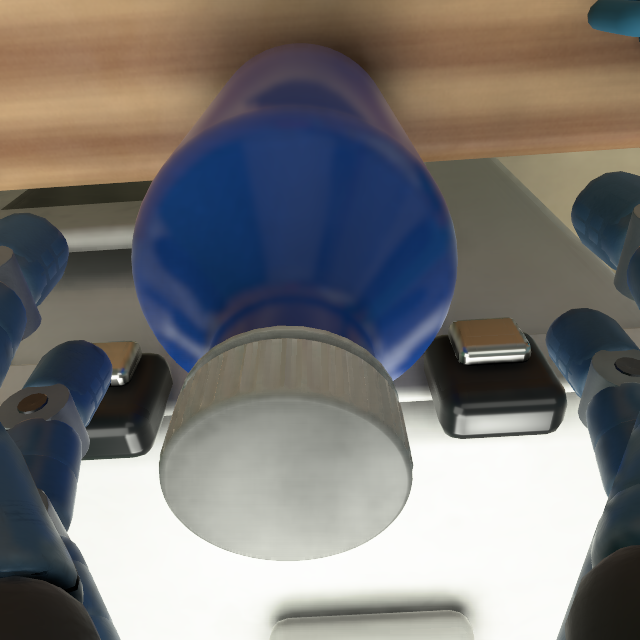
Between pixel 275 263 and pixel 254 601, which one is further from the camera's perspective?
pixel 254 601

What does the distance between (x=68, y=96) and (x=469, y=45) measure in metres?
0.195

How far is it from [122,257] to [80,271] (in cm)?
3.6

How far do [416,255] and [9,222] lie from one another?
0.092 m

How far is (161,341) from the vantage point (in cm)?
14.3

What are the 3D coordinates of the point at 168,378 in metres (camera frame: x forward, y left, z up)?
(0.286, 0.083, -0.032)

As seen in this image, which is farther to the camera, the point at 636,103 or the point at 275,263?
the point at 636,103

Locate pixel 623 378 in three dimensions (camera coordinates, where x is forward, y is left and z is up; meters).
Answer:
(0.116, -0.067, -0.013)

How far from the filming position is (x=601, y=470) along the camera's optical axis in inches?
4.18

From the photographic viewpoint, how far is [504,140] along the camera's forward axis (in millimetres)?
272

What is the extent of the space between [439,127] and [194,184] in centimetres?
18.7

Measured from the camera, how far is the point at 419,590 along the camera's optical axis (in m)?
0.376

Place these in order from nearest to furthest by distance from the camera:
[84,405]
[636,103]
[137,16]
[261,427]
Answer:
[261,427] → [84,405] → [137,16] → [636,103]

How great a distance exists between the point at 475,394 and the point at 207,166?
17.3 cm

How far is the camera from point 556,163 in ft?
3.494

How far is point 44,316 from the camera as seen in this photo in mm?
373

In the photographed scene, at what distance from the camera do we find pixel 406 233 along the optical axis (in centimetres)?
12.0

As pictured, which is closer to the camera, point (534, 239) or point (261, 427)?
point (261, 427)

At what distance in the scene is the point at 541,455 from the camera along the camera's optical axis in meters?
0.301

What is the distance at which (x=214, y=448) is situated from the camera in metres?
0.081

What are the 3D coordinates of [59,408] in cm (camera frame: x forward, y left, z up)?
(12.0, 6.0, -2.0)

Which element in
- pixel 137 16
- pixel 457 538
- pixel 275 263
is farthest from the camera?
pixel 457 538

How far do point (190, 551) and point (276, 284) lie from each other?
0.298 m
